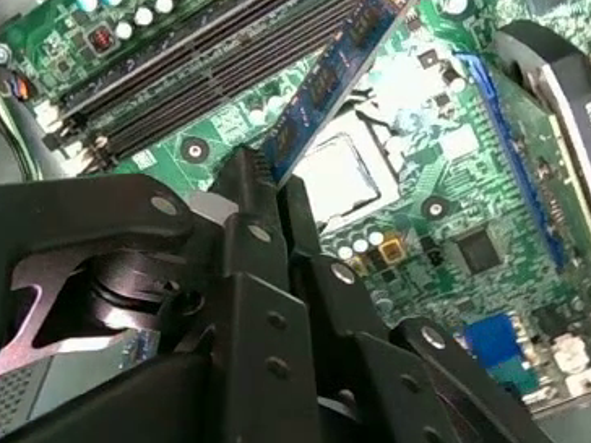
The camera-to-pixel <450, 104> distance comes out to 26 centimeters.
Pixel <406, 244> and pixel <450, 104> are 7 centimeters apart.
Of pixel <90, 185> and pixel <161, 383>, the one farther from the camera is pixel <90, 185>.
